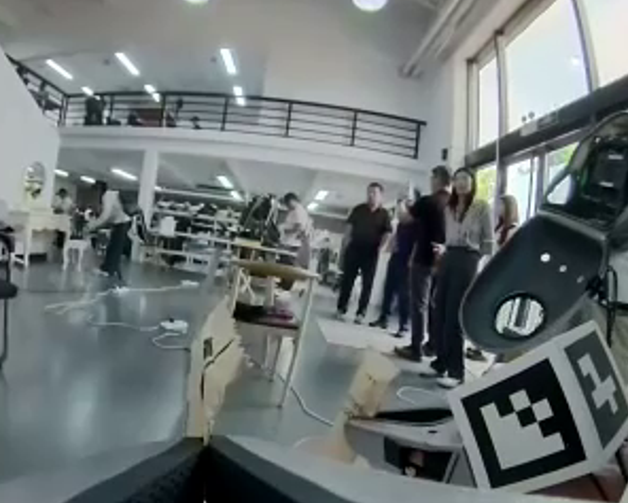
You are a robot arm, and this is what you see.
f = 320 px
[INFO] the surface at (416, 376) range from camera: 2.5 m.
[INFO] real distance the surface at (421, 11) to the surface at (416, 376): 6.0 m.
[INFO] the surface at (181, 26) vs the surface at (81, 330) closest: The surface at (81, 330).
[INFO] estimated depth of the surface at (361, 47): 5.9 m.
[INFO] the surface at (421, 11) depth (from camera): 5.3 m.
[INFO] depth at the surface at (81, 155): 5.5 m.
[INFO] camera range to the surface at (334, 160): 5.8 m.
